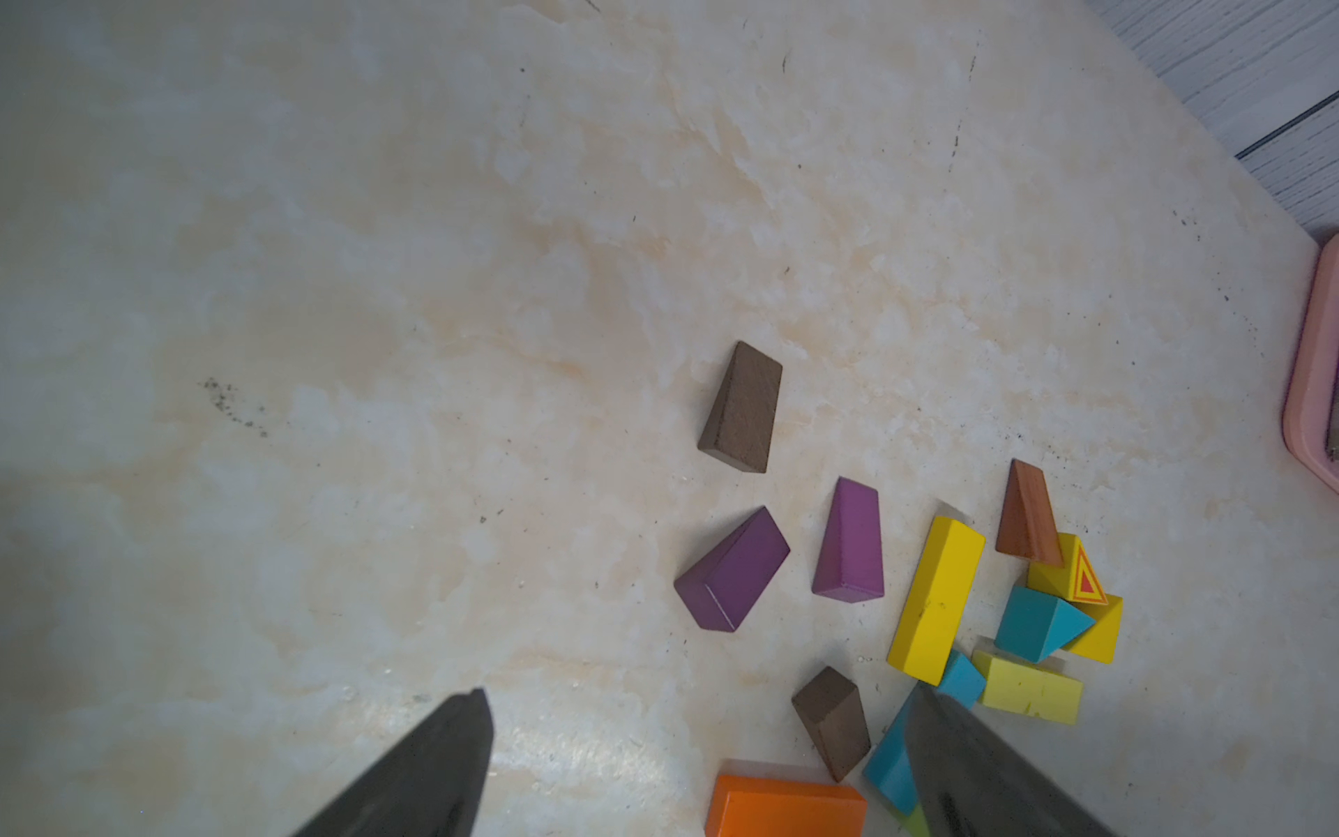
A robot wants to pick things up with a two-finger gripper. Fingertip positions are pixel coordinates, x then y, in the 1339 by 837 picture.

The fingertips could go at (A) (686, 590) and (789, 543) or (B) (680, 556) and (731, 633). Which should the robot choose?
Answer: B

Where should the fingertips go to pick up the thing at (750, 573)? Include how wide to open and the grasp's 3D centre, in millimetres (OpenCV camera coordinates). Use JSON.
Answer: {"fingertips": [[708, 526], [760, 611]], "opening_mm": 52, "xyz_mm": [25, 61, 242]}

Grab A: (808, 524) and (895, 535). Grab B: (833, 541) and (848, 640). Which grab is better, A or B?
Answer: A

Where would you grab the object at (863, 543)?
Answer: [[813, 533], [886, 555]]

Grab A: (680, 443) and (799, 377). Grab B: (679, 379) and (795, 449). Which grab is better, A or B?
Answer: B

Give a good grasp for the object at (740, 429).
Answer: [[700, 384], [782, 430]]

